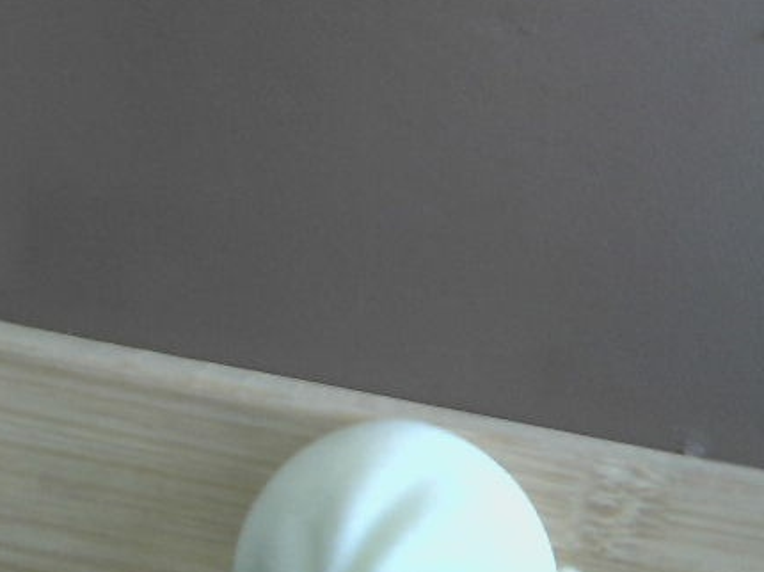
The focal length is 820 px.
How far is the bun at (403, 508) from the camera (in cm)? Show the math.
True span ≈ 5.2 cm
Opposite edges: (251, 508), (535, 508)
Span in pixels = 535 − 251 = 284 px
Distance from the camera = focal length × true span / span in pixels = 820 × 5.2 / 284 = 15.0 cm
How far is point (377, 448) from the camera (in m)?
0.148
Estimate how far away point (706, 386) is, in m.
0.183
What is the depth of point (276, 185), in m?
0.189
